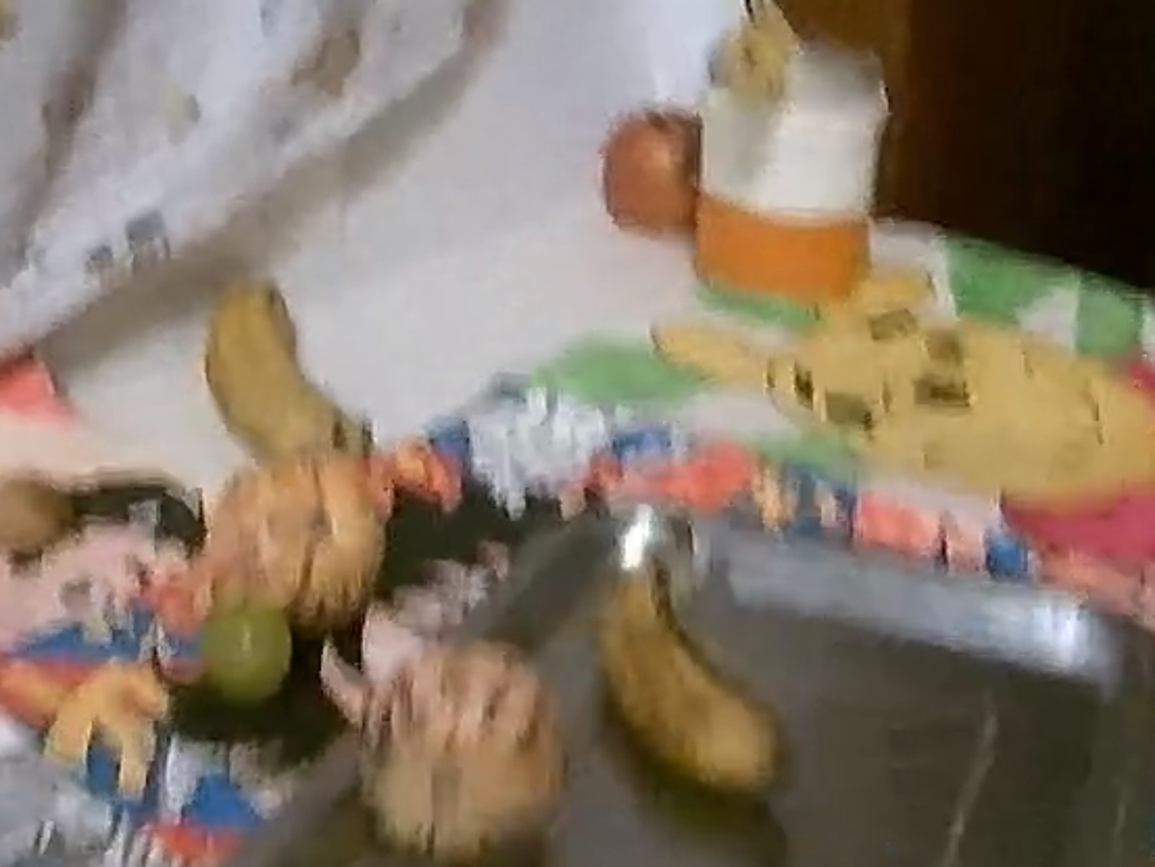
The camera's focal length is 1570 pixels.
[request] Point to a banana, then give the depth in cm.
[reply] column 684, row 682, 39.6 centimetres
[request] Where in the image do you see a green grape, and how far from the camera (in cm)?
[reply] column 244, row 653, 42.9 centimetres
